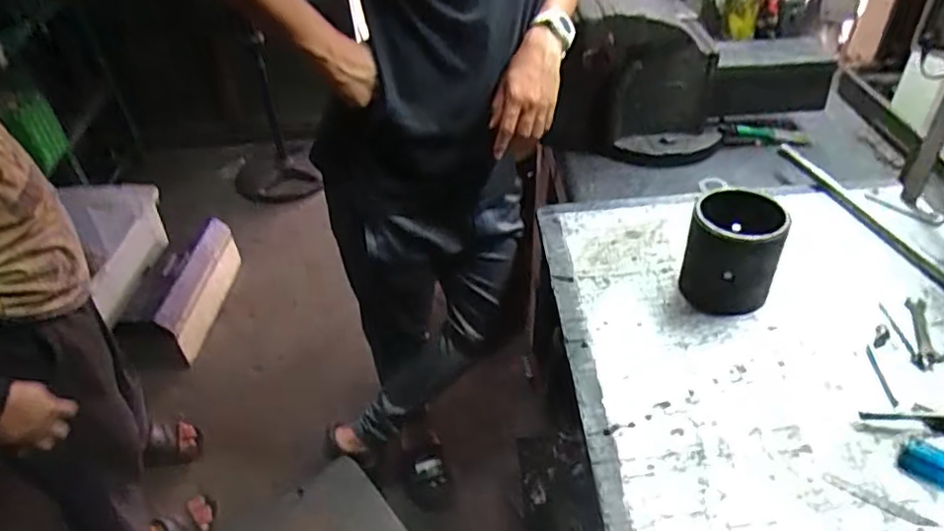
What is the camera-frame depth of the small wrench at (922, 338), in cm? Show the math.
Edges: (919, 298), (929, 369)
Physical size parallel to the image plane ≈ 8.9 cm
Size in pixels = sqrt((929 - 919)^2 + (369 - 298)^2) = 72 px
Focal length ≈ 630 px
Distance = focal length * physical size / size in pixels = 630 * 8.9 / 72 = 77.9 cm
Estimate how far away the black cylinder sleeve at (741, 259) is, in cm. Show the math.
Edges: (747, 189), (721, 316)
Physical size parallel to the image plane ≈ 17.0 cm
Size in pixels = sqrt((747 - 721)^2 + (316 - 189)^2) = 130 px
Distance = focal length * physical size / size in pixels = 630 * 17.0 / 130 = 82.4 cm
